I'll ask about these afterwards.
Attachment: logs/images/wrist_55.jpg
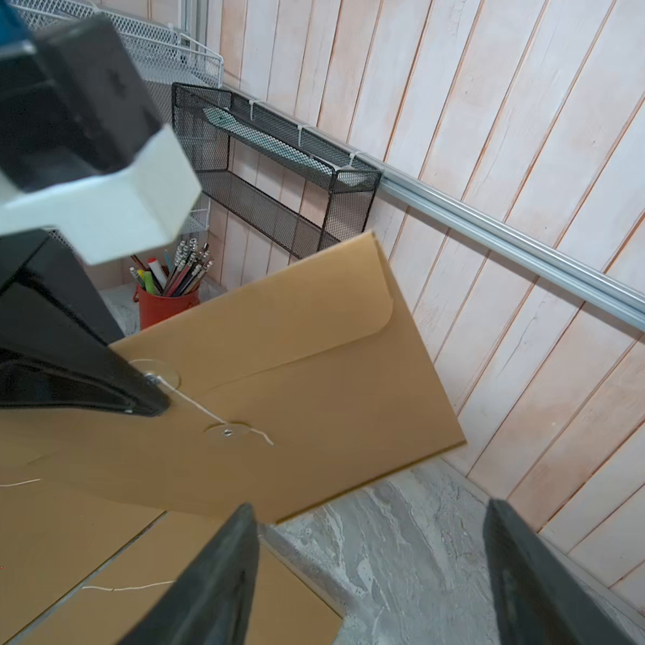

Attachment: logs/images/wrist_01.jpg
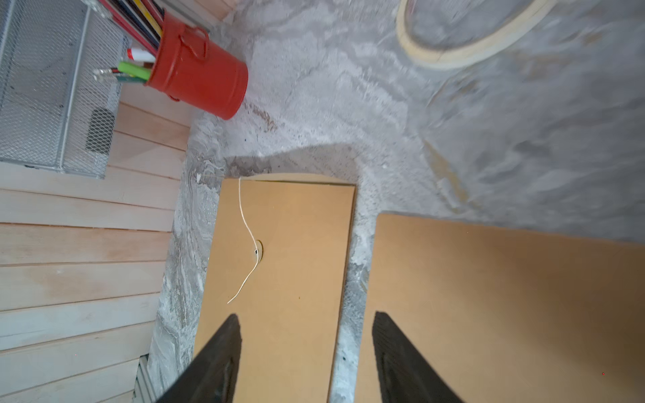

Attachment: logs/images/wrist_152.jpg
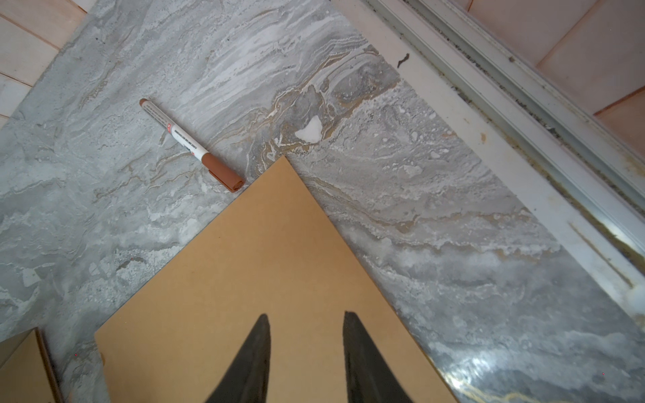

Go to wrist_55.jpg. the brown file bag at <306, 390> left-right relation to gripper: left
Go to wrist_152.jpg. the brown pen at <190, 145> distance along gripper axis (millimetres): 130
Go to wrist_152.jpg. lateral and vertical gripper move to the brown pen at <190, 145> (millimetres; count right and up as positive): [-104, +40]
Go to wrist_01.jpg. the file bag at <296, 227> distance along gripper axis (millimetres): 131
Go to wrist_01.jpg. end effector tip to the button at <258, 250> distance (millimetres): 182
